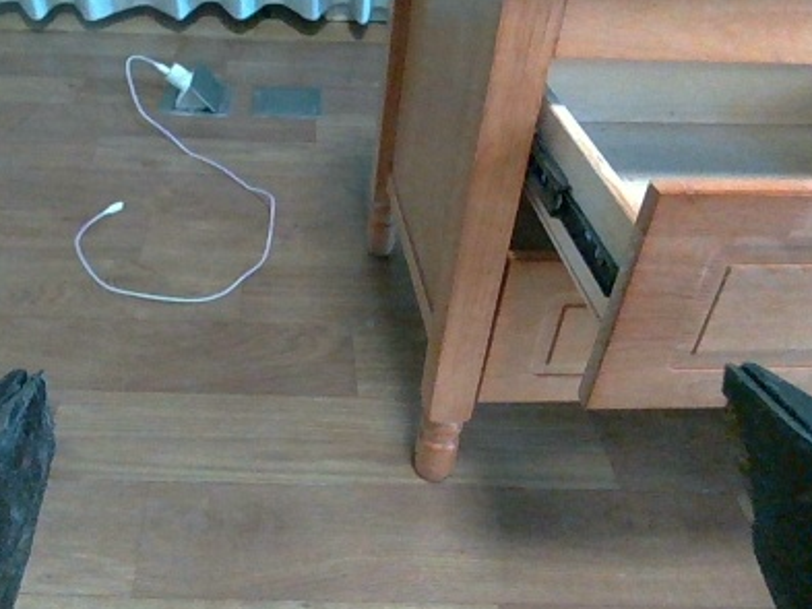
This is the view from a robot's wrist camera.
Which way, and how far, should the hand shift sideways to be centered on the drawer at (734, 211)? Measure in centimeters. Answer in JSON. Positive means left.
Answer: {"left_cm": -20.0}
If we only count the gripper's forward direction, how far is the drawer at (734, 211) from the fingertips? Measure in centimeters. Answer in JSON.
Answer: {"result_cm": 26.5}
